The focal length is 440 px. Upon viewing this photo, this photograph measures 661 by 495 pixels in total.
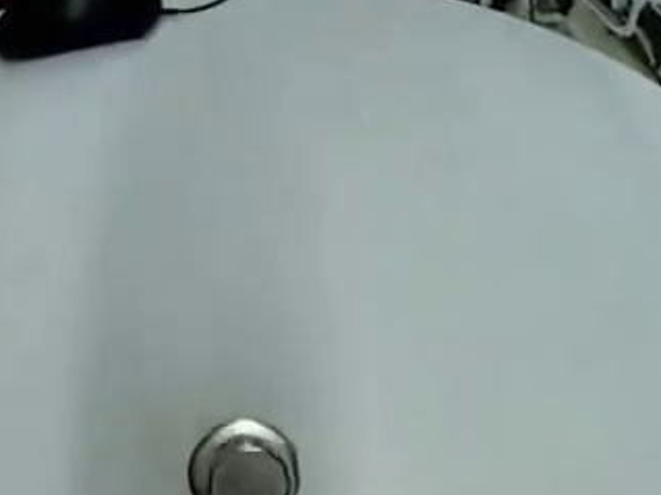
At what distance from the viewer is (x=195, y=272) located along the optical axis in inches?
6.53

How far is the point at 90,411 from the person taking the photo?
13.2 cm

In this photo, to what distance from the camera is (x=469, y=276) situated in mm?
193

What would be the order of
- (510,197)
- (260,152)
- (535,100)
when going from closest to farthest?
1. (260,152)
2. (510,197)
3. (535,100)

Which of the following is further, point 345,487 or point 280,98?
point 280,98

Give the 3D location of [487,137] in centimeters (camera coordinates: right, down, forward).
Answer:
(9.3, -6.7, 24.1)

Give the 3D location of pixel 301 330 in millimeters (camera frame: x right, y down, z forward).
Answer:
(-11, 31, 164)

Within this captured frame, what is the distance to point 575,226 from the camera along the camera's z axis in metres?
0.23

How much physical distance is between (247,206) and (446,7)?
0.26 meters

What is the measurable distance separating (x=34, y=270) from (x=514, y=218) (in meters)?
0.23

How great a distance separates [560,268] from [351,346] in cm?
12.7

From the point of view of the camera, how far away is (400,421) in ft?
0.51

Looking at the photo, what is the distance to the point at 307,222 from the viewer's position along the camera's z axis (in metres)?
0.19

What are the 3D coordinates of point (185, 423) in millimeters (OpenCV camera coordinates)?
(-50, 61, 138)

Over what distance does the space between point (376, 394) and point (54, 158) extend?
180mm

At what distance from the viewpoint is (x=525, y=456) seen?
161 millimetres

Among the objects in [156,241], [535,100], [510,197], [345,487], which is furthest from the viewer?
[535,100]

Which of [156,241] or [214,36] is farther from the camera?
[214,36]

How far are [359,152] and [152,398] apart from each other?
0.477 ft

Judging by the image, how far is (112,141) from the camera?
0.620 feet

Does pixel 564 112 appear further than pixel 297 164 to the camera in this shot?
Yes

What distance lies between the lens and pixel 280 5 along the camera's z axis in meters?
0.27

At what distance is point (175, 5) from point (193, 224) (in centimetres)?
17.6
